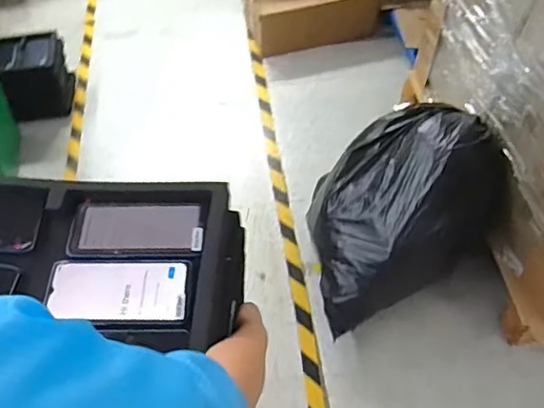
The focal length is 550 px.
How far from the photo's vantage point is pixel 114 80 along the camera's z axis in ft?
7.44

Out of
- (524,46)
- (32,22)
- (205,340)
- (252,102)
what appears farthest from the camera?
(32,22)

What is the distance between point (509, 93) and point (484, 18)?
239mm

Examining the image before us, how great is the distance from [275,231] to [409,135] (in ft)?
1.69

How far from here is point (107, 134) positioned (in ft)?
6.83

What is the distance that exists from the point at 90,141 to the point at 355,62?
44.11 inches

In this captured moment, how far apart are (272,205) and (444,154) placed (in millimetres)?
598

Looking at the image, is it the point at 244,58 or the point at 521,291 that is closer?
the point at 521,291

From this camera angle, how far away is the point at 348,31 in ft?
8.25

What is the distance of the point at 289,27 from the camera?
7.634 feet

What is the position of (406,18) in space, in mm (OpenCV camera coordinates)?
(556, -770, 2313)

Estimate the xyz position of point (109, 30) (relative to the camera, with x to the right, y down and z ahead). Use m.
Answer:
(-0.751, -0.797, 2.477)

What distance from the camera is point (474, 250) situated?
5.366 ft

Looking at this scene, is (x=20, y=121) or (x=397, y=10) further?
(x=397, y=10)

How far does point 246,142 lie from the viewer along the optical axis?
2.05 m

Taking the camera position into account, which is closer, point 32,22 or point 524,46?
point 524,46

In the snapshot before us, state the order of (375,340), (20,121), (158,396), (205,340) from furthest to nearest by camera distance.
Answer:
(20,121)
(375,340)
(205,340)
(158,396)

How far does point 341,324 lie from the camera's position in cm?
148.3

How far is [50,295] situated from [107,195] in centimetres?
14.1

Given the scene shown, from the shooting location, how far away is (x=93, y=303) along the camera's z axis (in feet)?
1.92

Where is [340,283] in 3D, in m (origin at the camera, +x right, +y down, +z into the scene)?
(0.184, 0.215, 1.493)

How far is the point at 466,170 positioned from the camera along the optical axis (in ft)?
5.42

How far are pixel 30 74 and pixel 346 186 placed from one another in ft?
3.93
